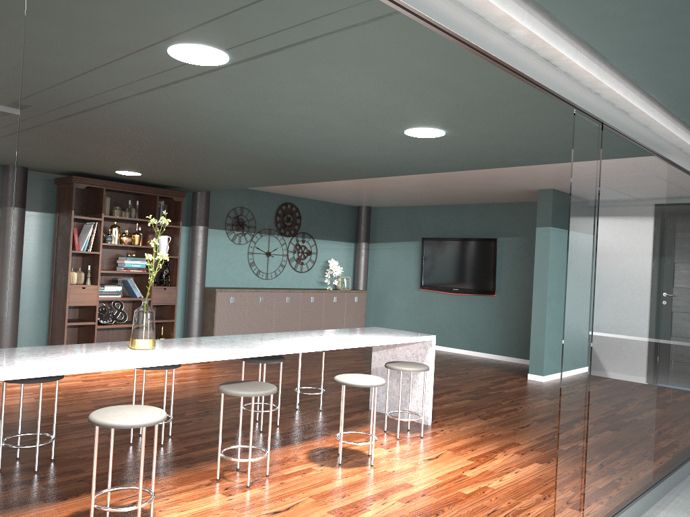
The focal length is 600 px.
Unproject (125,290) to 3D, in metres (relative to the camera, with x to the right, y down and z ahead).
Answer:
(-2.61, 0.38, 7.10)

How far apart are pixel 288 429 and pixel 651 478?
2329mm

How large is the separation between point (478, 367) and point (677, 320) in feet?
14.0

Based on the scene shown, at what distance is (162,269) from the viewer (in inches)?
289

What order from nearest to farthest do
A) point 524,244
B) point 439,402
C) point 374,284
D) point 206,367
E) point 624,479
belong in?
1. point 624,479
2. point 439,402
3. point 206,367
4. point 524,244
5. point 374,284

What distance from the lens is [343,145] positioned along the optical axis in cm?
413

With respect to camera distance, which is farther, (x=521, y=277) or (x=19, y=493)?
(x=521, y=277)

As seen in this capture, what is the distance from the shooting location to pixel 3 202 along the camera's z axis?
34.7 inches

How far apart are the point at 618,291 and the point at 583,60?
1.13m

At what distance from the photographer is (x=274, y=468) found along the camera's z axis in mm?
3491

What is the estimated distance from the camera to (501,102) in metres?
2.89

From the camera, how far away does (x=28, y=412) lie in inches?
172

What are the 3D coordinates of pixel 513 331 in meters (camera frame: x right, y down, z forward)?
(2.34, 1.01, 8.28)

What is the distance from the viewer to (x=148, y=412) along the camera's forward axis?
2.62 metres

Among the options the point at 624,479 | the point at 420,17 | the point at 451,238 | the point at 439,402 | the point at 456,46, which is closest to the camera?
the point at 420,17

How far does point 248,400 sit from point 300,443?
1248 millimetres

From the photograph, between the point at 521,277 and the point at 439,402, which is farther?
the point at 521,277

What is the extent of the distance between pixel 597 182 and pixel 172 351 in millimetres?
2242

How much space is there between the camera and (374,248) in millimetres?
10064

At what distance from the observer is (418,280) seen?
942cm

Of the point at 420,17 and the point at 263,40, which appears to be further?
the point at 263,40

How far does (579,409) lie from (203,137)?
2931mm

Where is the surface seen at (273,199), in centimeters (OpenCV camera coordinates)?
(-106, -87, 881)
